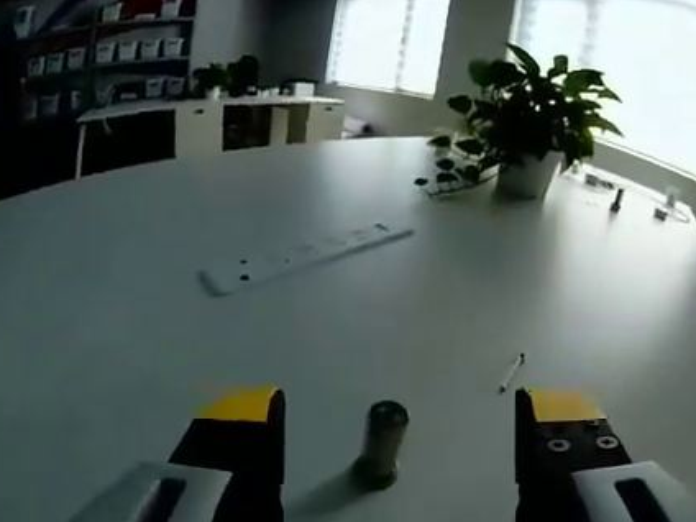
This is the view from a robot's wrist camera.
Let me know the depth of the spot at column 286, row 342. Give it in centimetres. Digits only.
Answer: 28.2
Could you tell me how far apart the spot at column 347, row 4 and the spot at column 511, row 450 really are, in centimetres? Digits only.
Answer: 459.3
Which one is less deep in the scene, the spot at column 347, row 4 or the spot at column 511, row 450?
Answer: spot at column 511, row 450
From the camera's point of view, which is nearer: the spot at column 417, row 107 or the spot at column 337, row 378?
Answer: spot at column 337, row 378
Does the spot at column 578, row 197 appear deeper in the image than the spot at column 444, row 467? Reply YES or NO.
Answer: YES
